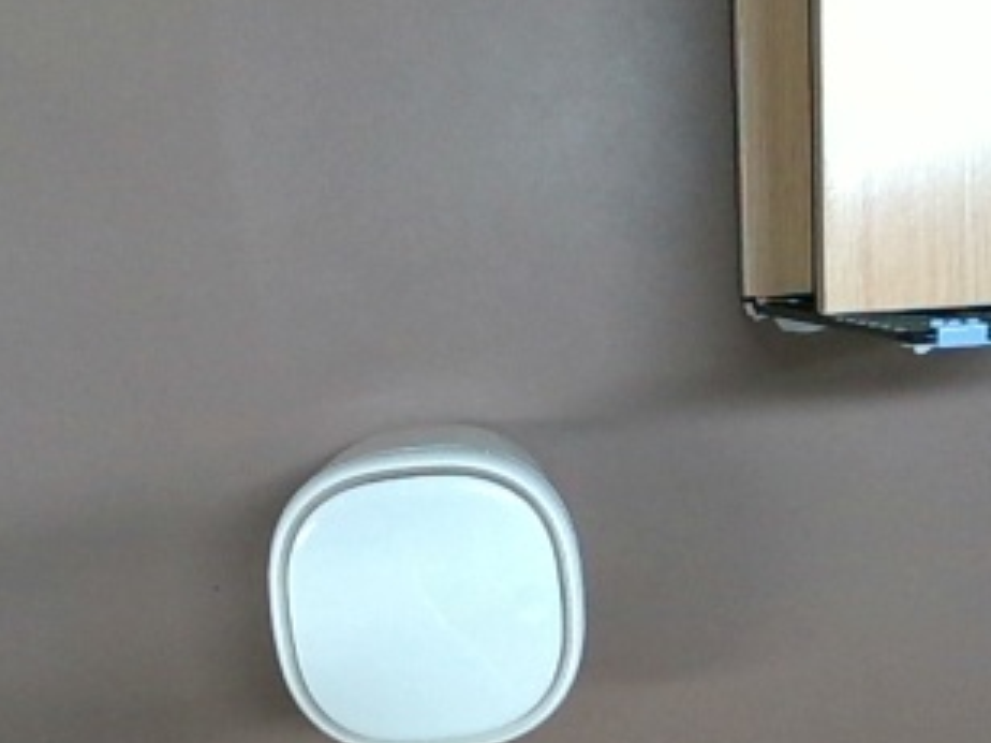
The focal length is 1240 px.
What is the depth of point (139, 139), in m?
0.63
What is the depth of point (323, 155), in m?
0.63
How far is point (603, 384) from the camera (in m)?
0.65
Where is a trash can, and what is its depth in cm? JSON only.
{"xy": [432, 590], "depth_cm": 53.3}
